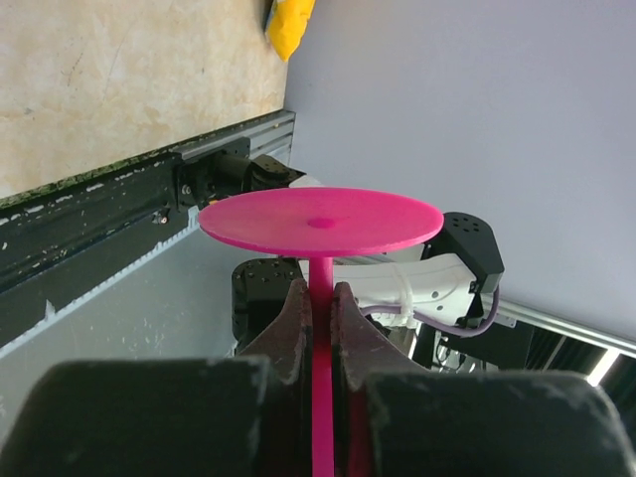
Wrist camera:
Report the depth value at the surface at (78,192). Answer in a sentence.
The estimated depth of the surface at (78,192) from the camera is 37.5 centimeters.
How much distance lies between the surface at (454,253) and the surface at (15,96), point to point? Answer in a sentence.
The segment joining the surface at (454,253) and the surface at (15,96) has a length of 42.1 centimeters.
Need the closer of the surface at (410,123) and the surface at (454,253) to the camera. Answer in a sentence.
Checking the surface at (410,123) against the surface at (454,253), the one with less depth is the surface at (454,253).
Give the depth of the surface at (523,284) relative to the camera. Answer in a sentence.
The surface at (523,284) is at a depth of 84.8 centimeters.
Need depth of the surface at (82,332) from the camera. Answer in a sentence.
The z-distance from the camera to the surface at (82,332) is 43.1 centimeters.
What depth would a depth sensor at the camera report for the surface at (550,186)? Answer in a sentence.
The depth at the surface at (550,186) is 74.9 centimeters.
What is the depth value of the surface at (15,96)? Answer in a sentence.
From the lens, the surface at (15,96) is about 29.6 centimeters away.
